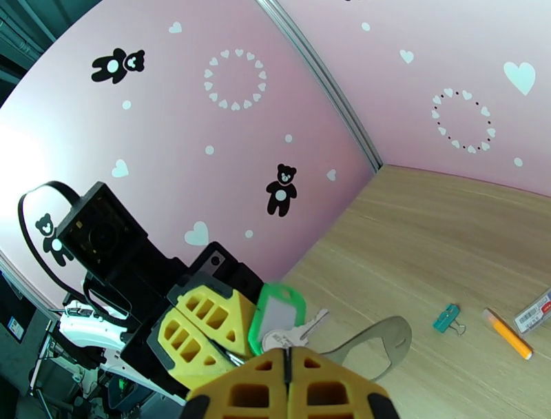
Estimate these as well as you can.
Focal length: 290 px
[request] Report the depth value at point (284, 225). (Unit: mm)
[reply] approx. 866 mm
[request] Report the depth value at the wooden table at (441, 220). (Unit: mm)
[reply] approx. 598 mm
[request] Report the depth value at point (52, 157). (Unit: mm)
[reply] approx. 530 mm
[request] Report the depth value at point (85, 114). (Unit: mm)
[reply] approx. 555 mm
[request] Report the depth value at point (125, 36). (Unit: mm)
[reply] approx. 555 mm
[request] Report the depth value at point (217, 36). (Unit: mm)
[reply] approx. 673 mm
